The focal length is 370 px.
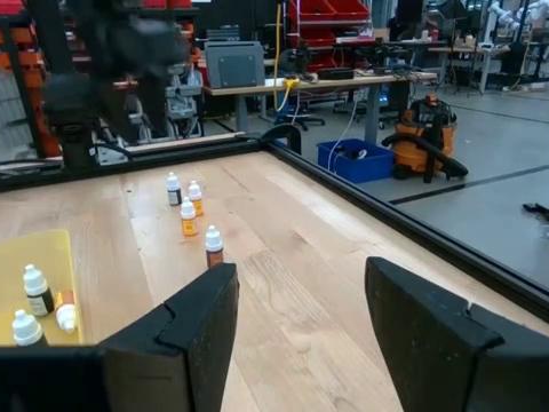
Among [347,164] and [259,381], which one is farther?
[347,164]

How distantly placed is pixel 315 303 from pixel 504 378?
0.292m

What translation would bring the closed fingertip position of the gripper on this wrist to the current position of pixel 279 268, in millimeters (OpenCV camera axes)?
(-3, 47, 284)

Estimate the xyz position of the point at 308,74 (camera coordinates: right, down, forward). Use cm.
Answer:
(23.8, -93.2, 264.4)

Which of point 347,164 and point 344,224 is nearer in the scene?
point 344,224

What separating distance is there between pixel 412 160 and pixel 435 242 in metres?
2.532

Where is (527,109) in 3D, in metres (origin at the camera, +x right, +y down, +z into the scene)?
(3.245, -1.240, 4.783)

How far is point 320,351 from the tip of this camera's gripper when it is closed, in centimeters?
20.1

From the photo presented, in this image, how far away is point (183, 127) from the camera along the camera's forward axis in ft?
7.897

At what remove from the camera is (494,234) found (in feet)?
6.629

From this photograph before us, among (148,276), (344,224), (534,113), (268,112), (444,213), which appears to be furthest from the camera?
(534,113)

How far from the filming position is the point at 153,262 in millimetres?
407

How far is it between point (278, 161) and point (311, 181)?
0.126 meters

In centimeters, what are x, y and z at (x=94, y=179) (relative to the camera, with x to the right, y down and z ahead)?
(-32.6, -4.9, 66.1)

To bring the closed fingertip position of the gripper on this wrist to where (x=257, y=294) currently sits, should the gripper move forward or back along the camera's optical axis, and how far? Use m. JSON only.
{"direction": "forward", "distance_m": 0.243}

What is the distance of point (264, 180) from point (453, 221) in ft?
6.115

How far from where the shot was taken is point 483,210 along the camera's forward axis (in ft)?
7.559

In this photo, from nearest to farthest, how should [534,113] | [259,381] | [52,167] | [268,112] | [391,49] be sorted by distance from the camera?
[259,381], [52,167], [391,49], [268,112], [534,113]

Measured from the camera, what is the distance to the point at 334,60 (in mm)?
3670

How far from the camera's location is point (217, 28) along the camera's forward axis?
11.454ft

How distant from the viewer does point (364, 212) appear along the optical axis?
51.5 centimetres

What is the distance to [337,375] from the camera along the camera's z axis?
264mm

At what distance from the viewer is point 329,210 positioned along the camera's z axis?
525 millimetres

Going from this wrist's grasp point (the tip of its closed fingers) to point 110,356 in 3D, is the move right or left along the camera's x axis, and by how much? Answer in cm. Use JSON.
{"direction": "left", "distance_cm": 2.4}

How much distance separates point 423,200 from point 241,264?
2.285 m

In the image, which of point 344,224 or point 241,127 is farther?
point 241,127

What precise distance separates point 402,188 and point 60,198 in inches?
94.92
